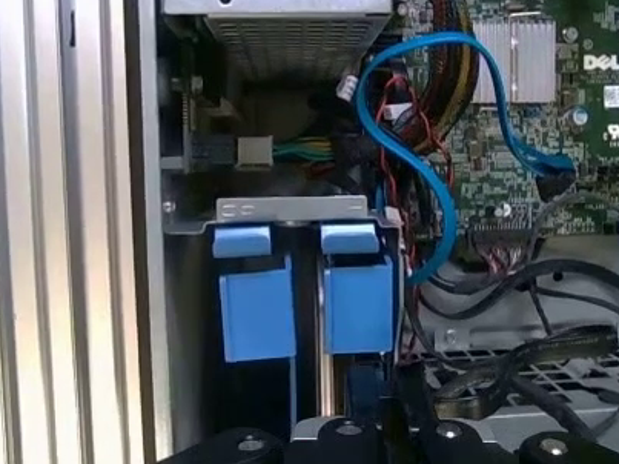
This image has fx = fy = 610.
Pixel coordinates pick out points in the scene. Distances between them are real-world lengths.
- how far the spot at (397, 48) from the spot at (426, 60)
- 10.6 cm.
- What distance separates the spot at (426, 60) from the camera?
- 30.0 cm.
- How much deeper does the spot at (85, 329) sit in the image than the spot at (358, 65)?
- 8.2 cm.
- how much behind the spot at (214, 33) is the spot at (80, 177)
- 14.2 cm.
- Please report the distance between the lens and the spot at (174, 384).
- 18.1 cm.
- Need depth of the spot at (397, 48) from the camera.
- 20.1 cm.
- Straight-line distance, the spot at (80, 177) to the spot at (214, 33)?
- 17.2 cm.
